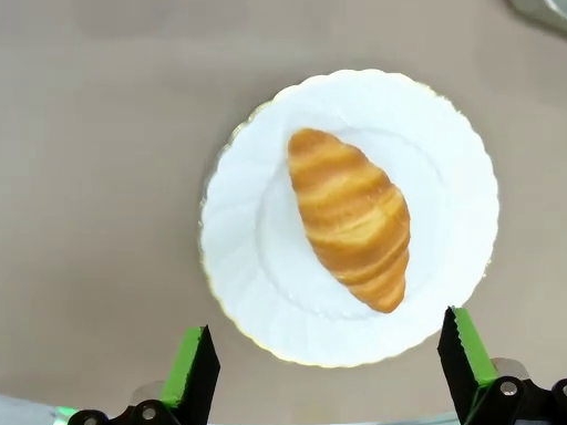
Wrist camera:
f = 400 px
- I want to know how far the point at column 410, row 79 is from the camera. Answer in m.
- 0.252 meters.
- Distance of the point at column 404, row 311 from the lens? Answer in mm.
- 306 millimeters.
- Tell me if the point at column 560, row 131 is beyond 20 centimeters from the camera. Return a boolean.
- True
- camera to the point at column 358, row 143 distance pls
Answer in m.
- 0.269 meters.
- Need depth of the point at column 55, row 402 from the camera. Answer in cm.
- 31.4 centimeters.
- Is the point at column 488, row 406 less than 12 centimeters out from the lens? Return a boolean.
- True
